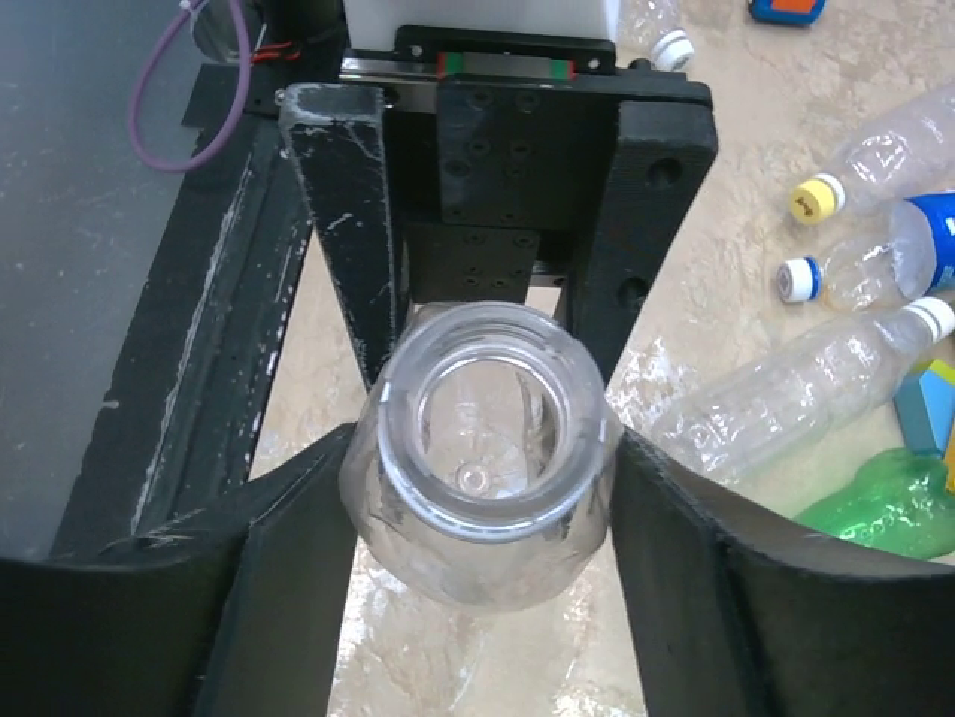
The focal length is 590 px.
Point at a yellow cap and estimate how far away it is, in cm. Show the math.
Location: (813, 202)
Edge pixels: (803, 182), (822, 220)
Apparent span = √((822 - 803)² + (220 - 182)²) = 42 px
True span ≈ 2.9 cm
Distance = focal length × true span / apparent span = 590 × 2.9 / 42 = 40.7 cm
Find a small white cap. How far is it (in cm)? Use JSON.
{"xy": [672, 53], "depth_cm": 46.4}
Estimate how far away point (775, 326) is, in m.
0.421
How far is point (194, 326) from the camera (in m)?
0.421
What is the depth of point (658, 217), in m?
0.135
